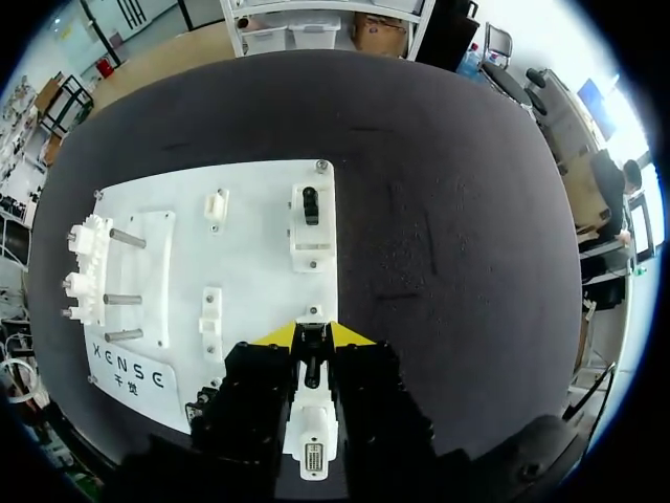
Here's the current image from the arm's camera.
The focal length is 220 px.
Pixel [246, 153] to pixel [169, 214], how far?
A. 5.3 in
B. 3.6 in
B
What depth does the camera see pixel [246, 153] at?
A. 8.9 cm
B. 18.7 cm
B
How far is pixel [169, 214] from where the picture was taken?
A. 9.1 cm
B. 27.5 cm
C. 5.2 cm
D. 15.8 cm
D
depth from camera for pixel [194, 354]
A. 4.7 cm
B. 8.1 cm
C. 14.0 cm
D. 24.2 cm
C
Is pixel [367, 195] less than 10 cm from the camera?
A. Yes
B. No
B
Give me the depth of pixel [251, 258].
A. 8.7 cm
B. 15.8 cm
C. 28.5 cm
B
